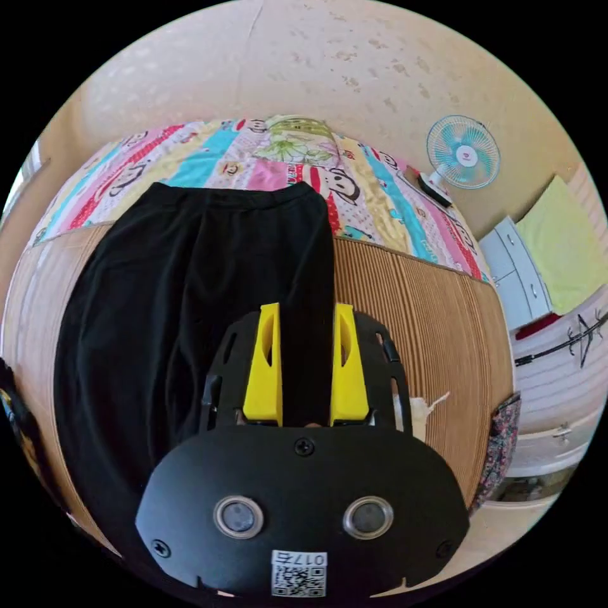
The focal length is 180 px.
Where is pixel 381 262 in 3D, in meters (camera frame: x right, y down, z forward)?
(0.147, -0.090, 0.314)

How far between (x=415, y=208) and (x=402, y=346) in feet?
1.627

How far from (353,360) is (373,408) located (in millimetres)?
24

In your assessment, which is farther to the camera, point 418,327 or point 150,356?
point 418,327

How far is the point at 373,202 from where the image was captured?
40.2 cm

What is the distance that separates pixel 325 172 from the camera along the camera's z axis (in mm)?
406

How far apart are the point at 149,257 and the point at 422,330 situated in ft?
1.518

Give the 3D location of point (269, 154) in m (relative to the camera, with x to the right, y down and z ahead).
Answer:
(-0.103, -0.454, 0.396)

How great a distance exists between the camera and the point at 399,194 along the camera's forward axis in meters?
0.478

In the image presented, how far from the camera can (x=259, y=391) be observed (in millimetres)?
66

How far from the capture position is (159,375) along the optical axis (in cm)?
15.1

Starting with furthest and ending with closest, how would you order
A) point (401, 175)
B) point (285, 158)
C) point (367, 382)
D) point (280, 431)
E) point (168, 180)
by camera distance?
1. point (401, 175)
2. point (285, 158)
3. point (168, 180)
4. point (367, 382)
5. point (280, 431)

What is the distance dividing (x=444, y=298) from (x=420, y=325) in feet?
0.429

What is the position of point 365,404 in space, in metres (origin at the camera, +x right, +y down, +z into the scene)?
(0.024, 0.037, 0.061)

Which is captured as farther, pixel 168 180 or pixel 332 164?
pixel 332 164

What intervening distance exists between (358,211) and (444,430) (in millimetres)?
494

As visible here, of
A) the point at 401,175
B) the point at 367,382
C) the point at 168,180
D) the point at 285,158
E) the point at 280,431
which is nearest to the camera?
the point at 280,431

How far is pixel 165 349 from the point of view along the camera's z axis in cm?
16.3

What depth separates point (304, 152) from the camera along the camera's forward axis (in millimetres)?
408

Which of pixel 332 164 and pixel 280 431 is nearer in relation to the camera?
pixel 280 431

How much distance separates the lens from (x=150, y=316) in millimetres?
172

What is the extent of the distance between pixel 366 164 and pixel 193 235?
663 millimetres

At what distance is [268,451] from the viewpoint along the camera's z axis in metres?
0.042
